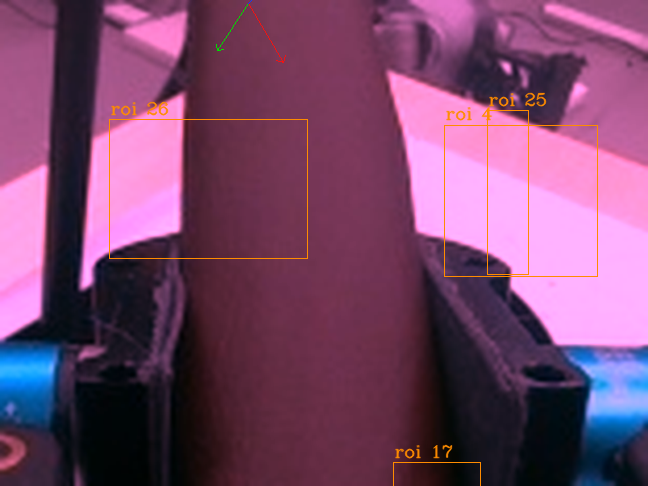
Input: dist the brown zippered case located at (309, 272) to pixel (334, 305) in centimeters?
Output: 0.5 cm.
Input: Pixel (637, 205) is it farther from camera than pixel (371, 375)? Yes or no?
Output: Yes.
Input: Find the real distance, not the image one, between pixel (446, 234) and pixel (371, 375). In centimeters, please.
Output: 34.4 cm.
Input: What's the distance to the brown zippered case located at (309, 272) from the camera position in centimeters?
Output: 10.0 cm.
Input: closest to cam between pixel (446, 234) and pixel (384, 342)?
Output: Pixel (384, 342).
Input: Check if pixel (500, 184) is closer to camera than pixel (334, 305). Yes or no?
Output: No.
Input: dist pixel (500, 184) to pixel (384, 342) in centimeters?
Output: 39.5 cm.
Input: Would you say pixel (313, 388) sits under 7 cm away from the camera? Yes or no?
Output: No.
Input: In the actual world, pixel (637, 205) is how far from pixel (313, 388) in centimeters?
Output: 45.1 cm.
